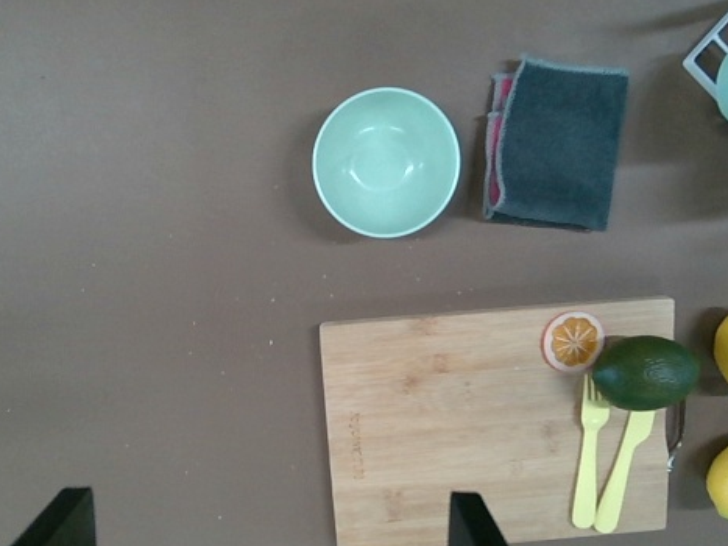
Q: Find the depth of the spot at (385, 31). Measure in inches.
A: Depth: 20.8 inches.
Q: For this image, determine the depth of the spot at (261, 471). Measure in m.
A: 0.586 metres.
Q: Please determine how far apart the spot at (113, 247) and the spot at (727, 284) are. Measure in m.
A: Looks like 0.574 metres.
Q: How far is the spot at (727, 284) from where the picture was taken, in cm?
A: That's 59.0 centimetres.
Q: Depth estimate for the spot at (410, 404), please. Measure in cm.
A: Close to 57.1 centimetres.
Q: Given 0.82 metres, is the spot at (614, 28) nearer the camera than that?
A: Yep
